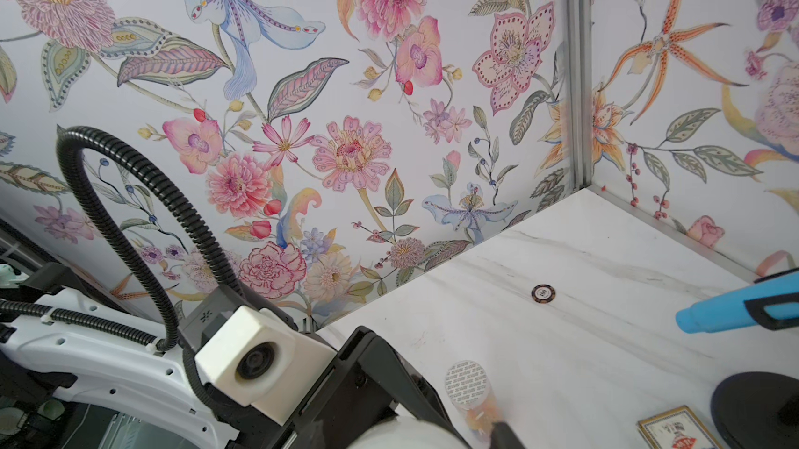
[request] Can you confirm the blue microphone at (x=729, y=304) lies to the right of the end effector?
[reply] Yes
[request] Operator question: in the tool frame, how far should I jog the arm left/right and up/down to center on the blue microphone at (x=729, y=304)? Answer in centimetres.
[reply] right by 29.8, down by 7.0
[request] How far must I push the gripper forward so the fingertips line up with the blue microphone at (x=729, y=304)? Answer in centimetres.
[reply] 18.5
